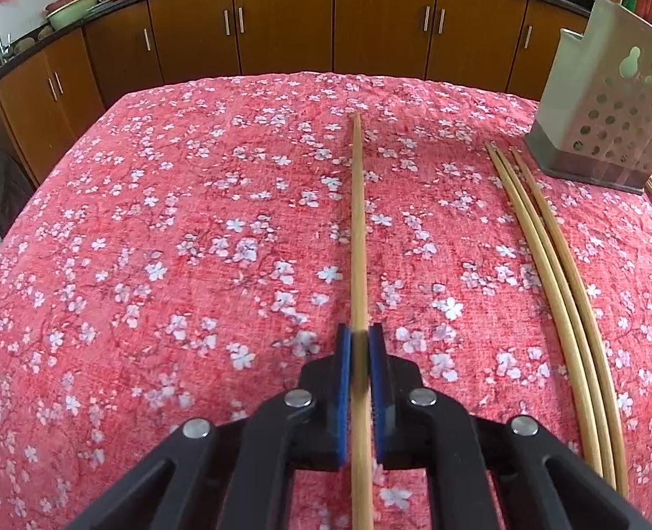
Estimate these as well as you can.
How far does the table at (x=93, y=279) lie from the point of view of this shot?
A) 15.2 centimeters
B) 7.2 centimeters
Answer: A
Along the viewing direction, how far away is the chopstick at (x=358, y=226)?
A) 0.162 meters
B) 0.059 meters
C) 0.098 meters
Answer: A
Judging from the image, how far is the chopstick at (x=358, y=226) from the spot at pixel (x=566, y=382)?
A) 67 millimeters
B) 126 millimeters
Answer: B
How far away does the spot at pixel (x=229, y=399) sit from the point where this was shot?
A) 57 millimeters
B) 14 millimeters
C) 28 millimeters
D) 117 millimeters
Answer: D
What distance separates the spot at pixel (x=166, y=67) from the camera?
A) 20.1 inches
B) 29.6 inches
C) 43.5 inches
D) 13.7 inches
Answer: C
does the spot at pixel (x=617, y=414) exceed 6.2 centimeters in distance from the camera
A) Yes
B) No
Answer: A
